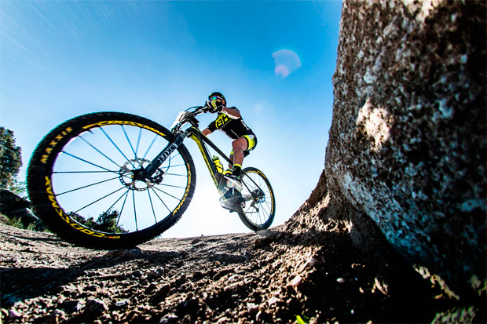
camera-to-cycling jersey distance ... 9.6 ft.
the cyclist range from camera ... 9.7 ft.
